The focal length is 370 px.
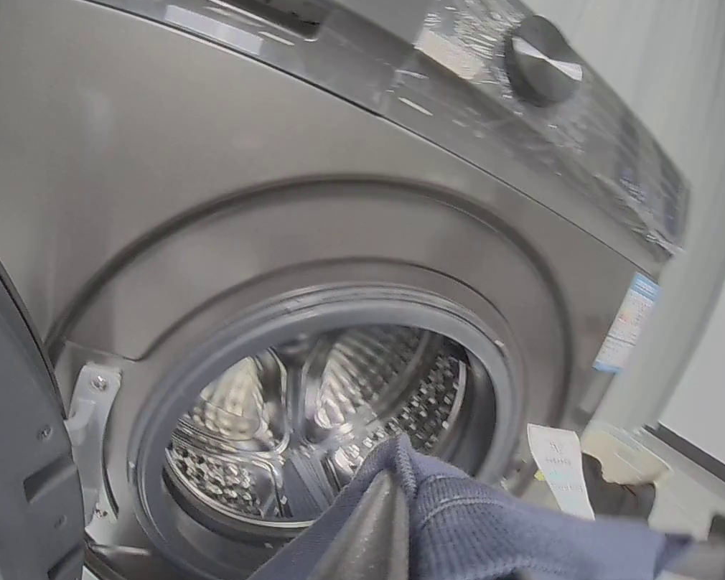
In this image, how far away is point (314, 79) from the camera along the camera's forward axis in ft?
0.566

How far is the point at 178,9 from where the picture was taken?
5.58 inches

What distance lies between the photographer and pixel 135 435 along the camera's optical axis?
0.710 feet

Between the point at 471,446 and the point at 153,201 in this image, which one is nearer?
the point at 153,201

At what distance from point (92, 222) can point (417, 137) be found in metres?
0.179

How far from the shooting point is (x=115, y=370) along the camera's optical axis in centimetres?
20.3

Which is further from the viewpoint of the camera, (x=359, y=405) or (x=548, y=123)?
(x=359, y=405)

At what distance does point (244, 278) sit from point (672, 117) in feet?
5.316

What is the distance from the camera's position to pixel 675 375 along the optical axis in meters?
1.712

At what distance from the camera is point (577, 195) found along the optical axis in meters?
0.253

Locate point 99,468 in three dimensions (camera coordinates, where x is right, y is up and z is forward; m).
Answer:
(-0.180, -0.120, 0.214)

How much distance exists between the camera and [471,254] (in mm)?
255

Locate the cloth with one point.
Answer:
(499,541)

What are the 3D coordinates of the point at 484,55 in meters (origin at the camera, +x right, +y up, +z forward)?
(0.069, 0.140, 0.189)

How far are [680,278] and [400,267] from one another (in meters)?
1.859

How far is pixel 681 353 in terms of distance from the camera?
165.0 cm

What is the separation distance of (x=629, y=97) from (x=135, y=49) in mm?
1356

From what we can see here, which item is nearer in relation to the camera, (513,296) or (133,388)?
(133,388)
